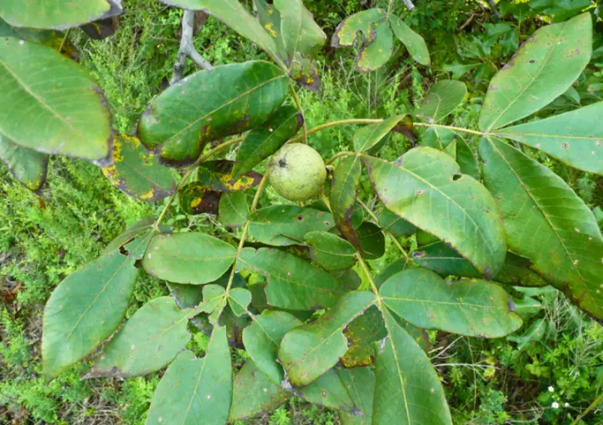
To pick up the leaf with brown spot @ <145, 340>, how wide is it across?
1) 0.06 m 2) 0.04 m
2

I'm about to grab the green hickory nut @ <297, 172>. How wide is it?
1) 0.08 m 2) 0.04 m
2

How far is the yellow-spotted leaf @ <321, 340> from me, looking through this camera?
1) 0.11 m 2) 0.21 m 3) 0.43 m 4) 0.86 m
3

